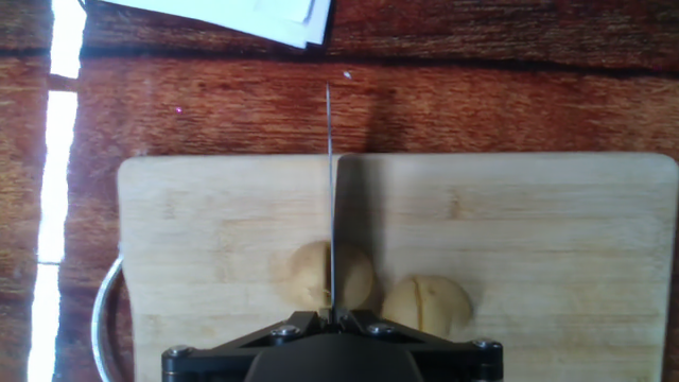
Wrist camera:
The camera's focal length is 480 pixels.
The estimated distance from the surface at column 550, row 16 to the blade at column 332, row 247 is 0.191 meters.
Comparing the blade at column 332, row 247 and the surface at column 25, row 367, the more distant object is the surface at column 25, row 367.
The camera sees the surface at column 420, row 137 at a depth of 0.301 meters.
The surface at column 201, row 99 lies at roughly 0.301 meters from the camera.
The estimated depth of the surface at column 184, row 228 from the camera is 0.294 meters.
